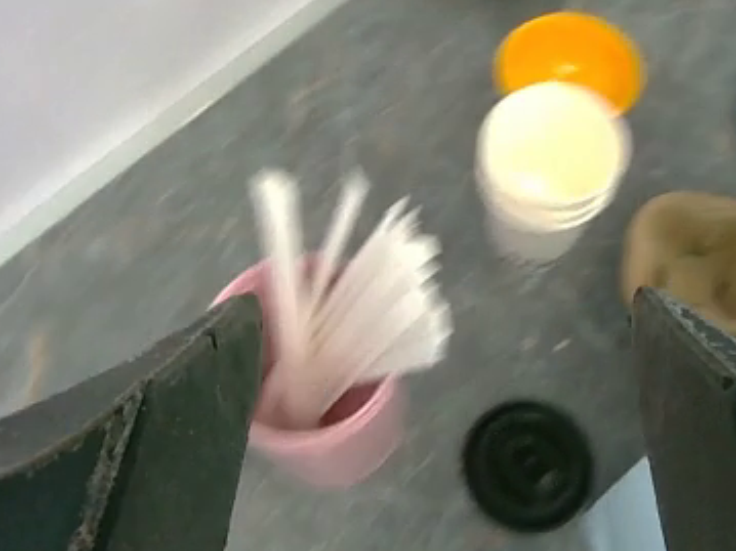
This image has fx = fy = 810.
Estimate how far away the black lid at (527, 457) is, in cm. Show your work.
Real size ≈ 8.4 cm
Opposite edges: (527, 402), (527, 531)
Apparent size = 531 - 402 = 129 px
Distance = focal length × real size / apparent size = 810 × 8.4 / 129 = 52.7 cm
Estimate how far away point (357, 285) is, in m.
0.428
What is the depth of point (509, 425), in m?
0.550
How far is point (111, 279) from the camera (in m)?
0.608
